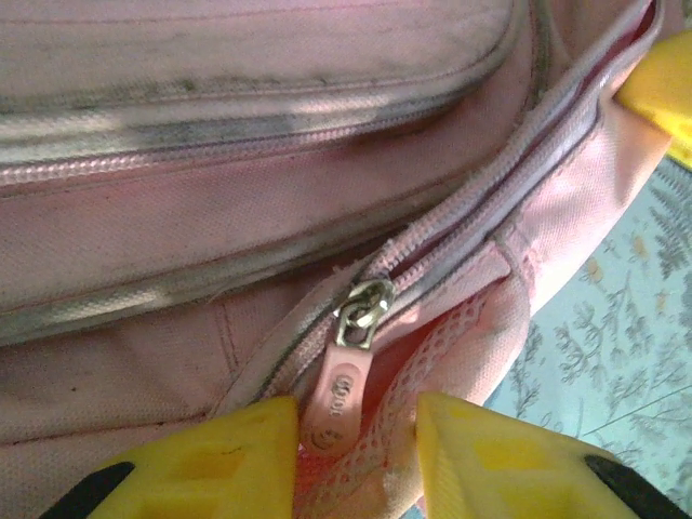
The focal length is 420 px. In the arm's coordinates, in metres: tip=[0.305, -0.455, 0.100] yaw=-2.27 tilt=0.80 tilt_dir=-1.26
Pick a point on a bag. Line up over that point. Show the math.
Bag: at (251, 188)
Spot straight below the gripper: (357, 414)
Error right in the picture: about -0.020 m
Error up in the picture: about 0.056 m
Picture right, in the arm's axes = (cos(yaw), sin(yaw)) = (cos(-2.27), sin(-2.27)) = (-0.644, -0.765)
Picture up, in the arm's axes = (-sin(yaw), cos(yaw)) = (0.765, -0.644)
Move = error right * picture right + error up * picture up = -0.020 * (-0.644, -0.765) + 0.056 * (0.765, -0.644) = (0.056, -0.021) m
Target = tip + move = (0.305, -0.455) + (0.056, -0.021) = (0.361, -0.476) m
Distance to move = sqrt(0.056^2 + (-0.021)^2) = 0.060 m
Lined up before moving (within 0.02 m)? 0.060 >= 0.02, so no
